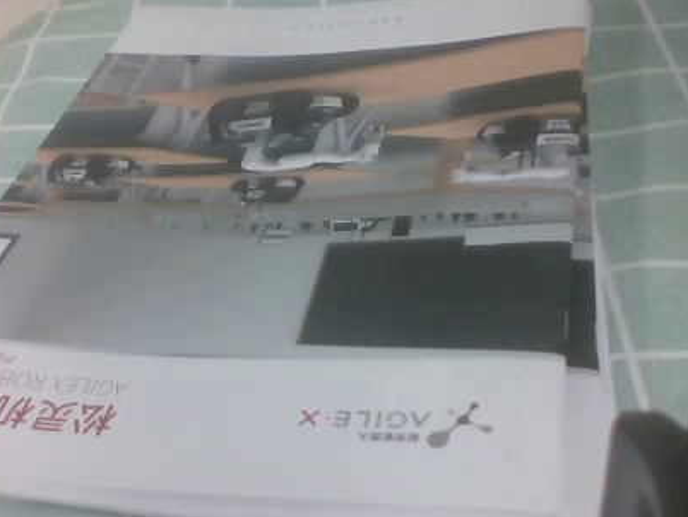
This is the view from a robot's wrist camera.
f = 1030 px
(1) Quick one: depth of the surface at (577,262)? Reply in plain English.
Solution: The picture puts the surface at (577,262) at a depth of 32.1 centimeters.
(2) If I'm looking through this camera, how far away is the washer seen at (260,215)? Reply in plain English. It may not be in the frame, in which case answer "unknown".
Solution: unknown
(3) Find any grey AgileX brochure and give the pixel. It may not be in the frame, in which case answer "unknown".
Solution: (300,266)
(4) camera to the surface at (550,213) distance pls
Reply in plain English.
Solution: From where the picture was taken, the surface at (550,213) is about 34.1 centimeters away.
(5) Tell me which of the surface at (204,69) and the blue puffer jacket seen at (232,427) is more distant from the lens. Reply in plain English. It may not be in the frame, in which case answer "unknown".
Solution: unknown
